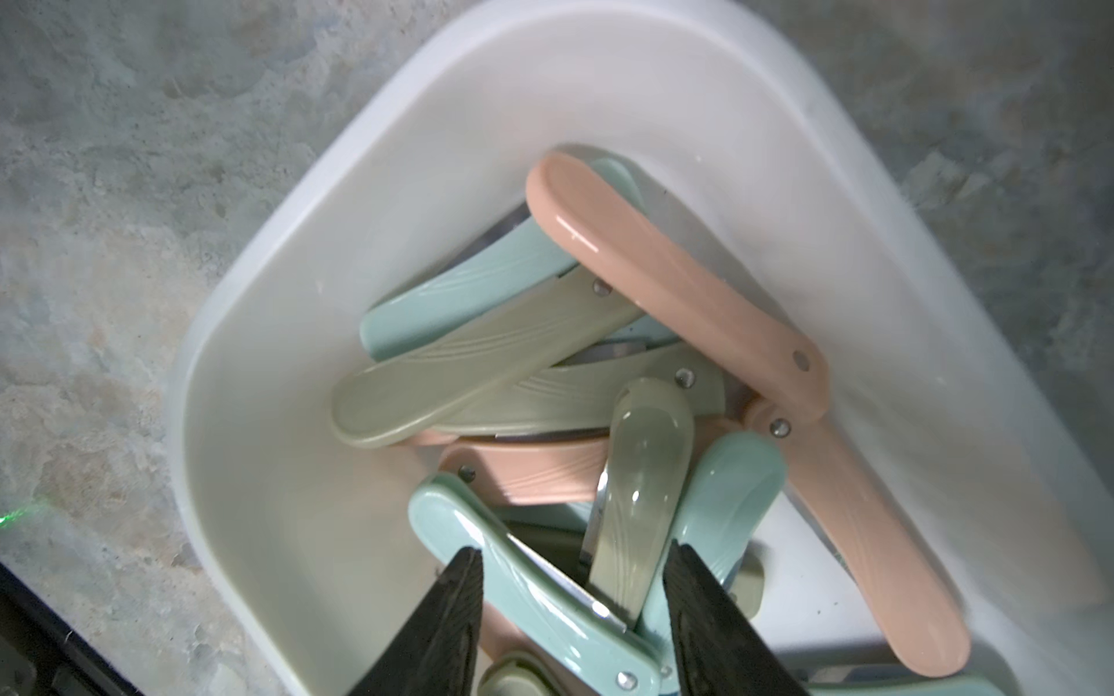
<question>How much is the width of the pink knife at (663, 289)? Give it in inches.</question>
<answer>0.7 inches.</answer>
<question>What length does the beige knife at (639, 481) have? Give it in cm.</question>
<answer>6.9 centimetres.</answer>
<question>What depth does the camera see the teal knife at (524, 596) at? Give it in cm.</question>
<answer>12.0 centimetres.</answer>
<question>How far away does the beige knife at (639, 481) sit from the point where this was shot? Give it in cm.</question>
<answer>11.0 centimetres.</answer>
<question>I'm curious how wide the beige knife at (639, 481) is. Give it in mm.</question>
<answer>23 millimetres.</answer>
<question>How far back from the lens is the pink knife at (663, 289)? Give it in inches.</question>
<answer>4.1 inches.</answer>
